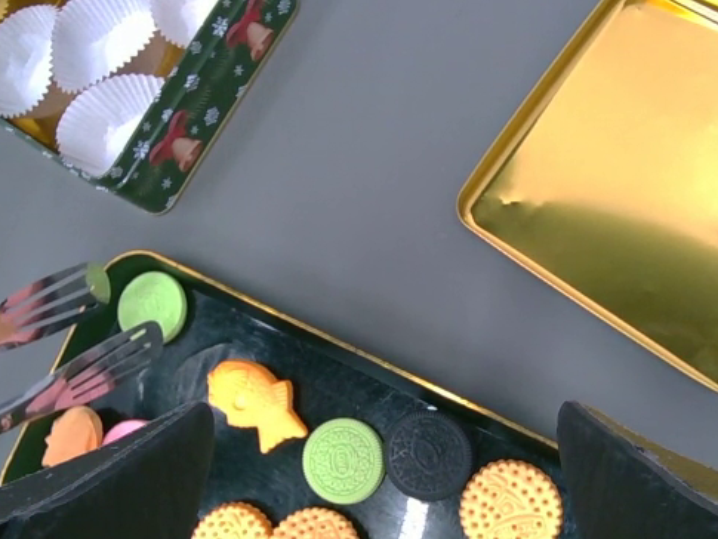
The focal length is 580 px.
Turn this photo 90° to the right: does the white paper cup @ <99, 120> end up below or above the green cookie @ <344, 464>?

above

With image x growing to the right, if the target is the white paper cup and the gripper is at the orange cookie @ <511, 508>, is the error (target x minus gripper x) negative or positive?

negative

Is the orange cookie @ <511, 508> less or more of a hazard to an arm working on the right side of the view than to one on the left?

more

